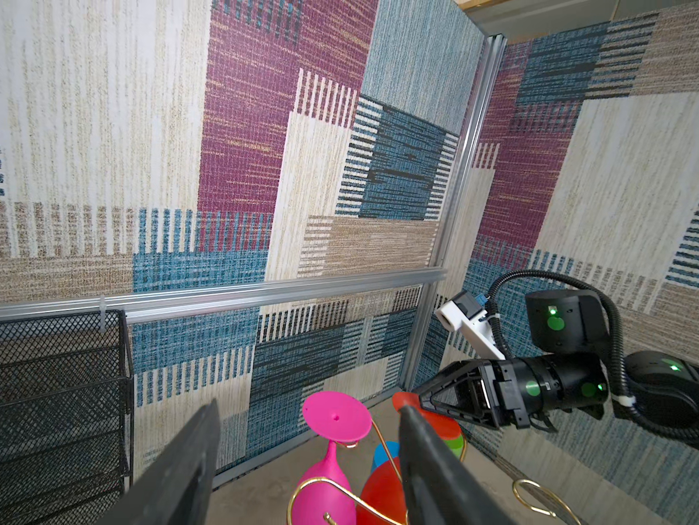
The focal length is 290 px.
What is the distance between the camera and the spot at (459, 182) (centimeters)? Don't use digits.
eighty-five centimetres
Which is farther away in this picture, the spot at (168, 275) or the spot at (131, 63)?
the spot at (168, 275)
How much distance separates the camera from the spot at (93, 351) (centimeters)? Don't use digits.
thirty-three centimetres
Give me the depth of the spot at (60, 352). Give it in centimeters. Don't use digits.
thirty-one centimetres
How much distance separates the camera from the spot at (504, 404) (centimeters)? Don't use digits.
thirty-five centimetres
